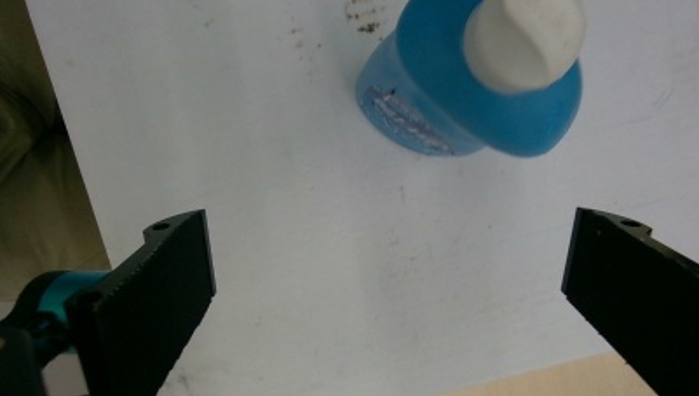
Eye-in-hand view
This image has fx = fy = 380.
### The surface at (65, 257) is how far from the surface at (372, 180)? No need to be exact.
341 millimetres

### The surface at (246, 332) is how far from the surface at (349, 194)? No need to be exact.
141 millimetres

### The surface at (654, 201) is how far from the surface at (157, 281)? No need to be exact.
386 millimetres

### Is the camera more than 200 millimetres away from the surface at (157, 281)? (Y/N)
N

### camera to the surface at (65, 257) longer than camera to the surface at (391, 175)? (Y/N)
Y

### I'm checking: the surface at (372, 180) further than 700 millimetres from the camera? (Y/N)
N

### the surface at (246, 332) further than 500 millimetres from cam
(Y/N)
N

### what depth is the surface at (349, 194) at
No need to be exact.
302 millimetres

